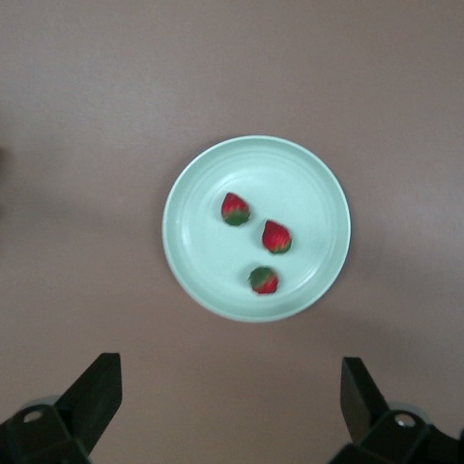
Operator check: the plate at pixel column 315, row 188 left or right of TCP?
right
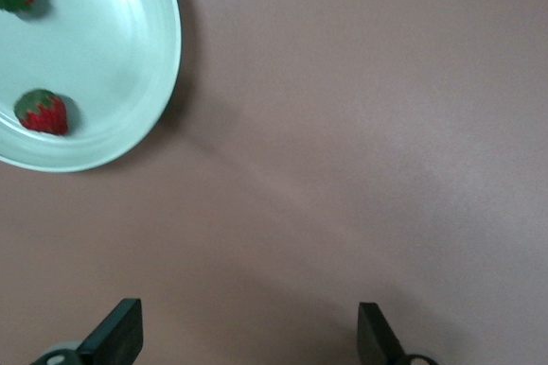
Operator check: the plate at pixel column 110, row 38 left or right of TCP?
left
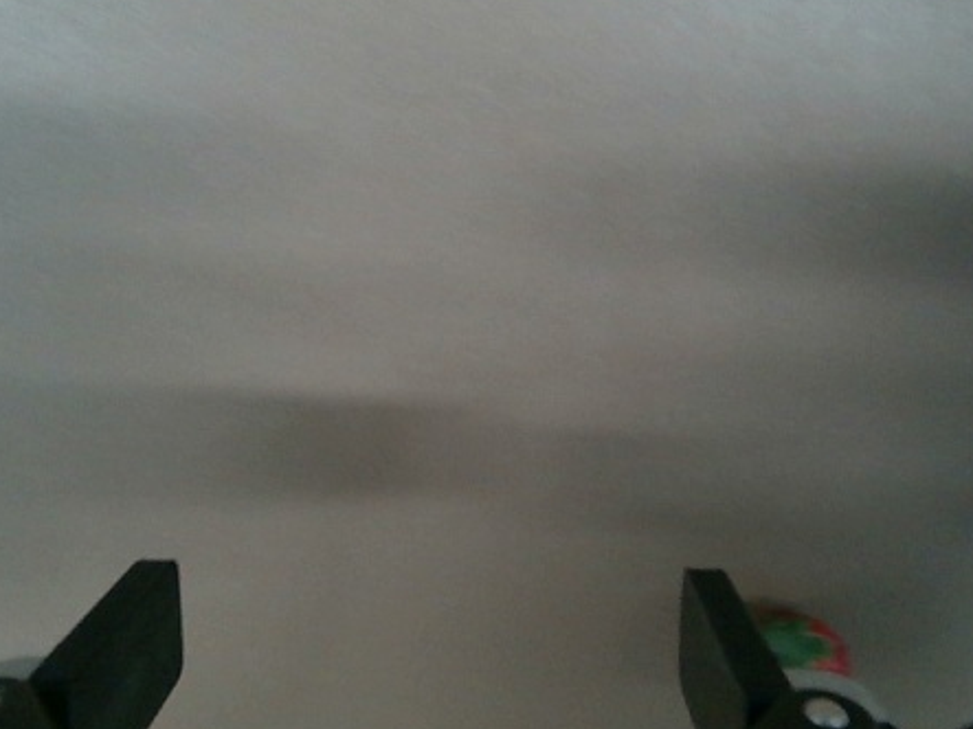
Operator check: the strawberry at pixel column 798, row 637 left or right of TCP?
right
